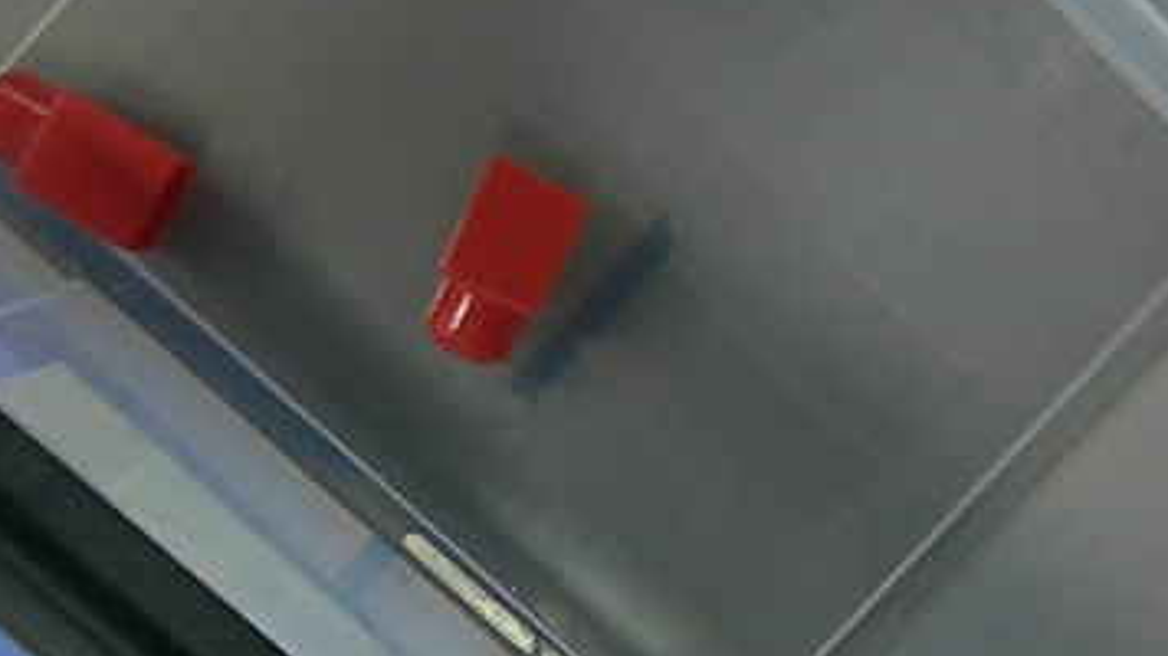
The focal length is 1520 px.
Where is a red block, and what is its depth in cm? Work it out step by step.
Position in the image: (73, 152)
Edges: (48, 204), (103, 110)
Size in the image = √((103 - 48)² + (204 - 110)²) = 109 px
Actual size ≈ 3.0 cm
Distance = focal length · actual size / size in the image = 1520 · 3.0 / 109 = 41.8 cm
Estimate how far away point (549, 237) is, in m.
0.43
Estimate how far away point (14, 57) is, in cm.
44.7
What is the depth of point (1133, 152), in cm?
47.6
